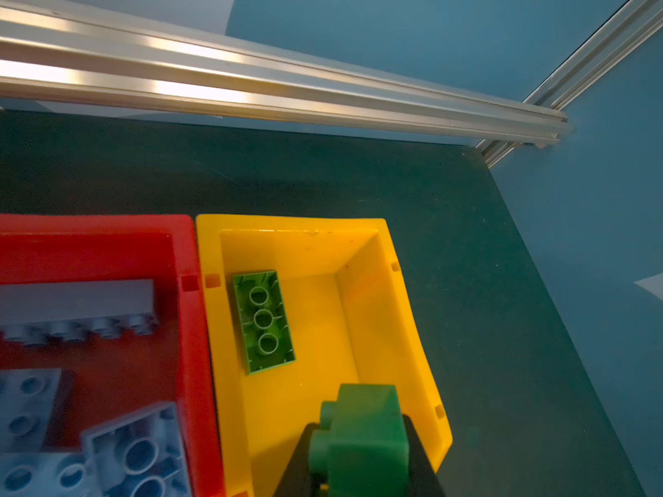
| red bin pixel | (87, 232) |
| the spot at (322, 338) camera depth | 22.0 centimeters |
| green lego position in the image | (362, 425) |
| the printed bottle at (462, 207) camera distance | no printed bottle in view |
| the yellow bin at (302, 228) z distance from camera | 17.2 centimeters |
